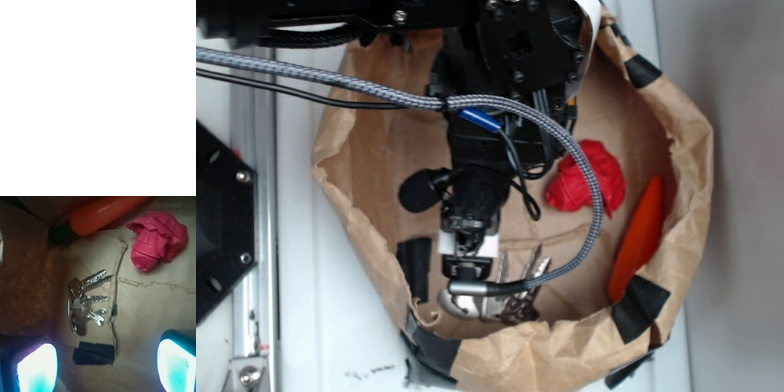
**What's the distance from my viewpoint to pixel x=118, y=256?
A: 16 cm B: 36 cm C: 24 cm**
A

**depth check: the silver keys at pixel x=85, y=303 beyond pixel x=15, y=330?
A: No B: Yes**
B

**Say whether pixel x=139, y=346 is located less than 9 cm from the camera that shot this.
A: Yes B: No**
B

